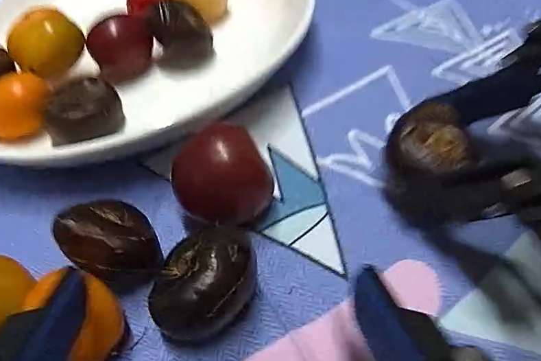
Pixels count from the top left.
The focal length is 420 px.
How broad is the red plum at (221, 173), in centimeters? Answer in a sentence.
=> Edge to edge, the red plum at (221, 173) spans 3.6cm.
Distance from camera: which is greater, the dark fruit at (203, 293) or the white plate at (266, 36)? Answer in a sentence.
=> As for the dark fruit at (203, 293) and the white plate at (266, 36), the farther away is the white plate.
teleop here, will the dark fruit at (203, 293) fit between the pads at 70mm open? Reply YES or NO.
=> YES.
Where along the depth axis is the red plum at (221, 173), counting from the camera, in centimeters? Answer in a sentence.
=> From where the picture was taken, the red plum at (221, 173) is about 15.2cm away.
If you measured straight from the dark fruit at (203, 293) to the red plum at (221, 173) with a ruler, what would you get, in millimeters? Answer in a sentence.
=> The red plum at (221, 173) lies at a distance from the dark fruit at (203, 293) of about 47mm.
